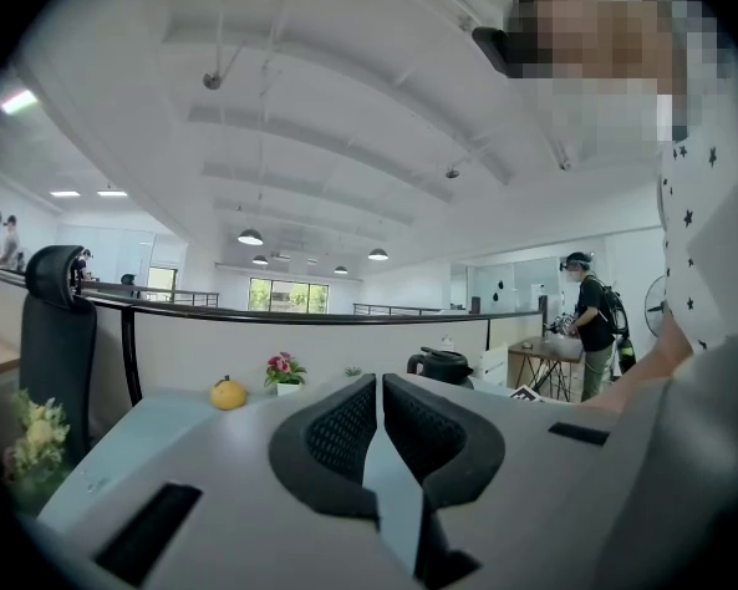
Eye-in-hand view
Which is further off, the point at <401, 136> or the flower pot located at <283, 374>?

The point at <401, 136>

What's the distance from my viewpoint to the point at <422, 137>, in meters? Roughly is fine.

2.30 meters

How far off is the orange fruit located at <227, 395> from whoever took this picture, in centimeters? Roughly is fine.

41 centimeters

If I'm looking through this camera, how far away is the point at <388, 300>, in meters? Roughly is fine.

5.69 meters

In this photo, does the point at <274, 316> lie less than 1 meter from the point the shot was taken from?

Yes

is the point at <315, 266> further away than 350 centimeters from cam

Yes

